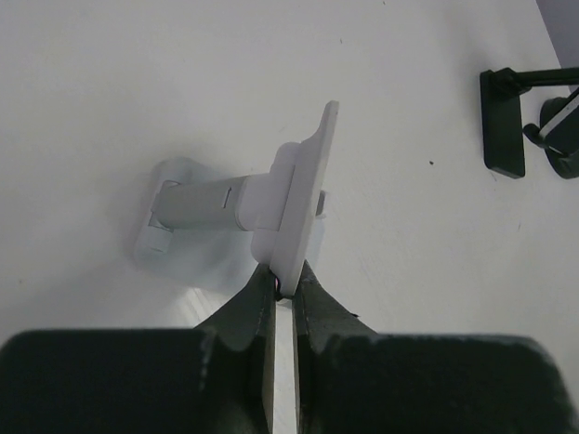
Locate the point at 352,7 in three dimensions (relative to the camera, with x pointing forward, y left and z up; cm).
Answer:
(30.6, -5.3, 17.5)

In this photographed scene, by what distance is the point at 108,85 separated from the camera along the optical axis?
19.4cm

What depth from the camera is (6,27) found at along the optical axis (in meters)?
0.174

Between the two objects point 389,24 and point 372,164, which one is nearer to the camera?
point 372,164

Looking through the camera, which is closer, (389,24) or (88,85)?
(88,85)

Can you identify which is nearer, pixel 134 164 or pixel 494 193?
pixel 134 164

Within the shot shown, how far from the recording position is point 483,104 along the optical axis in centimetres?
39.3

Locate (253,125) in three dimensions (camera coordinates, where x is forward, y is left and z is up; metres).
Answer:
(0.238, 0.024, 0.059)

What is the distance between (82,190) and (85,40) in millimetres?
80

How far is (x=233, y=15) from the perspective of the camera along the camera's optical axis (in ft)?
0.796

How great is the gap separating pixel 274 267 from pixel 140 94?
0.143 meters

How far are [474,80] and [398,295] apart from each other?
0.263 m

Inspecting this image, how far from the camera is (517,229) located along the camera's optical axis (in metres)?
0.400

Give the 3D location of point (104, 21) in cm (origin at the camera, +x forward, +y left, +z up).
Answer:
(19.8, 10.1, 10.6)

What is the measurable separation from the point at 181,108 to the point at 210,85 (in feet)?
0.085

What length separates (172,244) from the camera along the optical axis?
195 millimetres

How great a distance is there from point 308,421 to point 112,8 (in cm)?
22.7

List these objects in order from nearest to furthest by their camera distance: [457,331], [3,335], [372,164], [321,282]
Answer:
[3,335] < [321,282] < [372,164] < [457,331]

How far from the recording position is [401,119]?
0.320m

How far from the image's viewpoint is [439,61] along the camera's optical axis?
14.31 inches

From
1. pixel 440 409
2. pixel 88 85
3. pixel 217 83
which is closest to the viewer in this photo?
pixel 440 409

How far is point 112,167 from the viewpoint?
7.45 inches

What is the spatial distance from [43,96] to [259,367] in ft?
0.594
